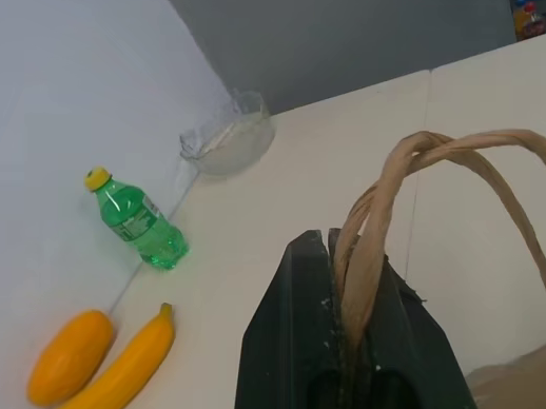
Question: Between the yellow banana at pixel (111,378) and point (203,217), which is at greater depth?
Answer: Point (203,217).

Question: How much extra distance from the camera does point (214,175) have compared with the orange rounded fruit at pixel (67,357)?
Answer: 219 millimeters.

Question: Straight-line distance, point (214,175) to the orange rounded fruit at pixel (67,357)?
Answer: 331 millimeters.

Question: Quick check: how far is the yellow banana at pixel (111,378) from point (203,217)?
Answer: 264 millimeters.

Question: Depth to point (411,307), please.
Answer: 66 millimeters.

